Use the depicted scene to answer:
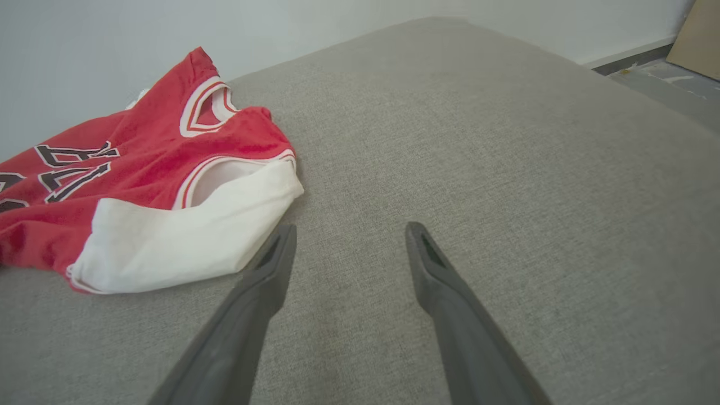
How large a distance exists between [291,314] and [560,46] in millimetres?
909

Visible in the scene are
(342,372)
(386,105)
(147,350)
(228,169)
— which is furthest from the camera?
(386,105)

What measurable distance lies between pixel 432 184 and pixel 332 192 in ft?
0.22

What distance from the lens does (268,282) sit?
84mm

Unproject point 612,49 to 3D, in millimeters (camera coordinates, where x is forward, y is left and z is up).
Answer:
(716, -683, 479)

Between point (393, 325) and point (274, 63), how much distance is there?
59.4 centimetres

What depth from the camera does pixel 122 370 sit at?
0.465 feet

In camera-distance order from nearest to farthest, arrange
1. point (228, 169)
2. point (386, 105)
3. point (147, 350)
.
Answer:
point (147, 350)
point (228, 169)
point (386, 105)

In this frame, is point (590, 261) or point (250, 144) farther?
point (250, 144)

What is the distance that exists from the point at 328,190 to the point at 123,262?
12.5 centimetres

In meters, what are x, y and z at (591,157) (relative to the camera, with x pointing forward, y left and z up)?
(0.171, -0.145, 0.042)

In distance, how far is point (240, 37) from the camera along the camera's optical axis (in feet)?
1.68

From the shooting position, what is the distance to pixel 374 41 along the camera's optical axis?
1.238 feet

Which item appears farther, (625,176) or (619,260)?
(625,176)

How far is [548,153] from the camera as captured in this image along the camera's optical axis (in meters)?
0.18

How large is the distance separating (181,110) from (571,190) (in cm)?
36.1

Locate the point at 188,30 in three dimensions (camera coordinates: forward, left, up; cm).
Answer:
(48.5, 31.3, 35.2)

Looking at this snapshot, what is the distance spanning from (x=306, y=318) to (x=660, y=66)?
130.6 cm

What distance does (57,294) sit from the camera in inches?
6.96

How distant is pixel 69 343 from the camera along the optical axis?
0.509 ft

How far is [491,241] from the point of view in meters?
0.15

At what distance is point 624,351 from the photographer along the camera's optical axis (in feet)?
0.36

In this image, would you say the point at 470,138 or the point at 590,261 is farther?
the point at 470,138
